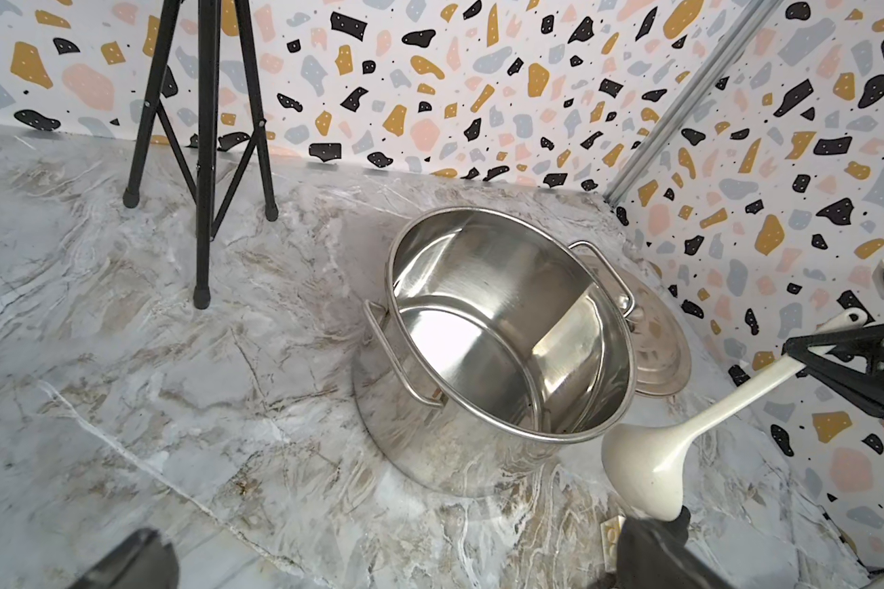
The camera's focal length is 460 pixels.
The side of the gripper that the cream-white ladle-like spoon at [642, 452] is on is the right.
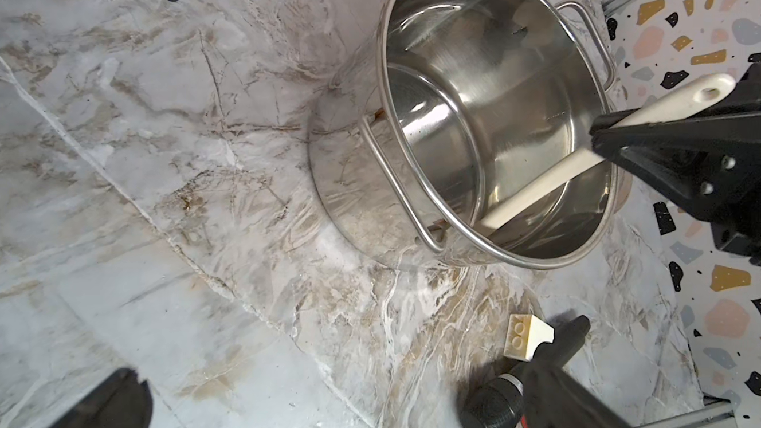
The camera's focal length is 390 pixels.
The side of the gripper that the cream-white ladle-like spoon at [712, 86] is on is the right.
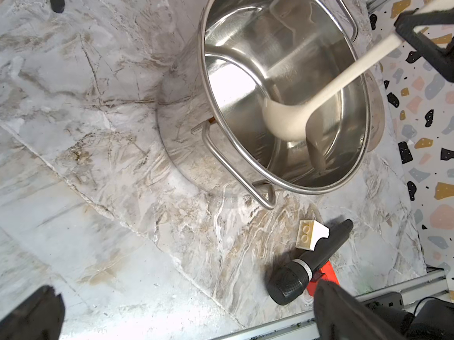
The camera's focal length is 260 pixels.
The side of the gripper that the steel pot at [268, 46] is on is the right.
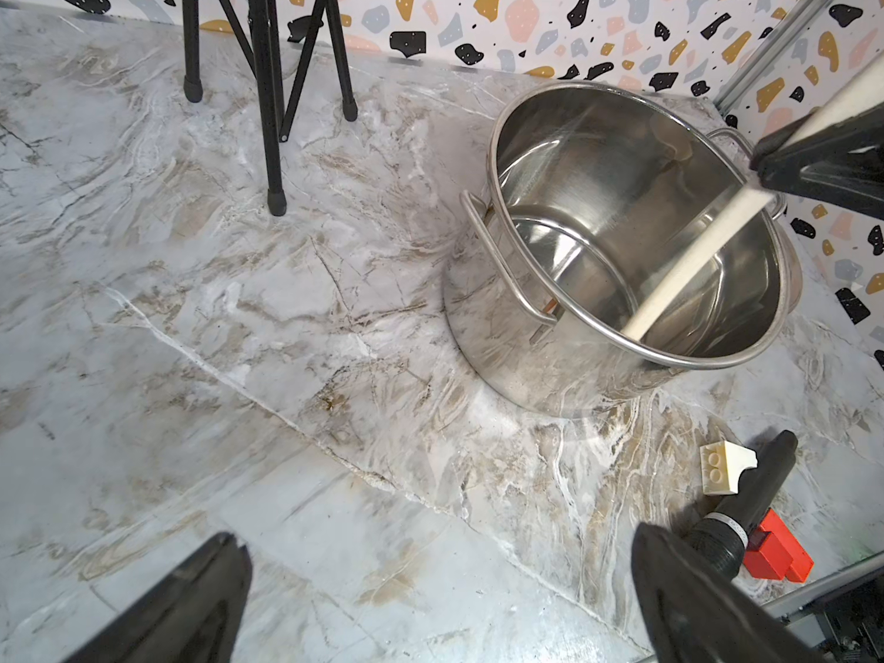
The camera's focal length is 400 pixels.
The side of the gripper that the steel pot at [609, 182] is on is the right.
